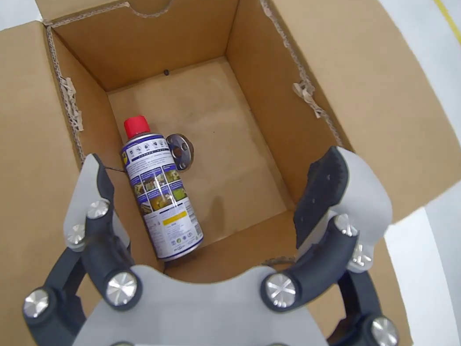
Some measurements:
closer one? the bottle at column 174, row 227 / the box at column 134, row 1 The box is closer to the camera.
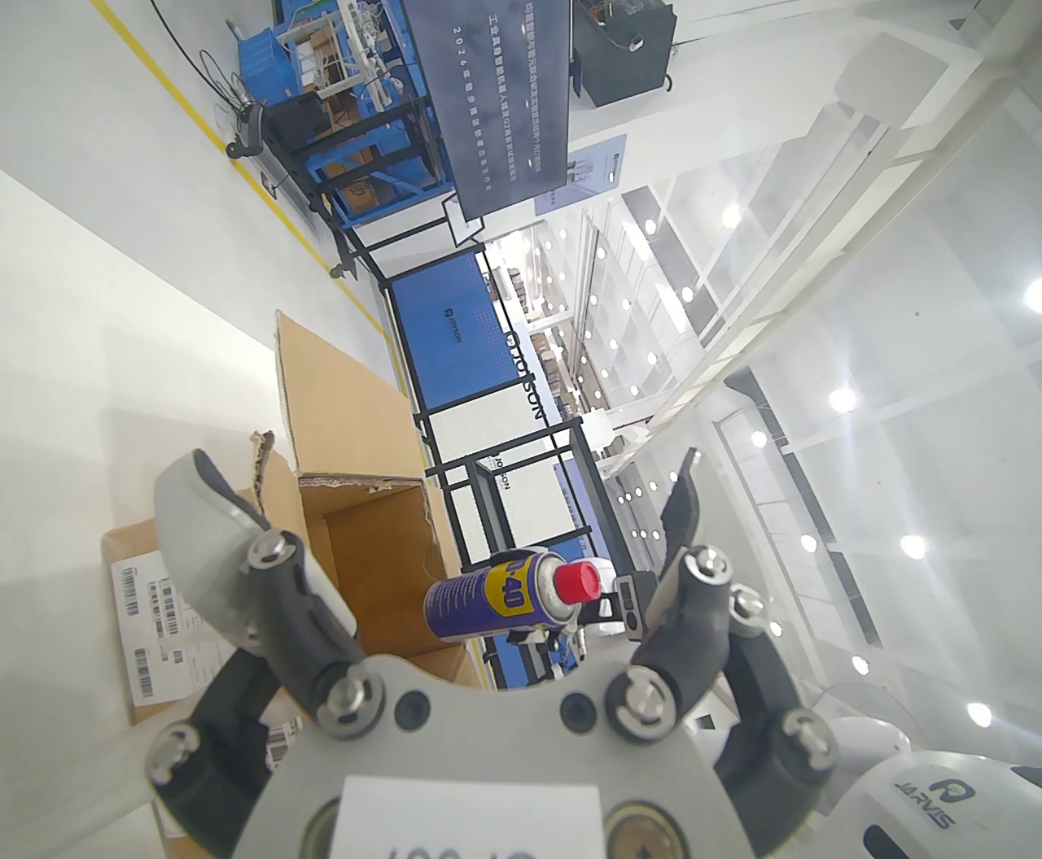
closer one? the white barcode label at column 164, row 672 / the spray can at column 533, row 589 The white barcode label is closer to the camera.
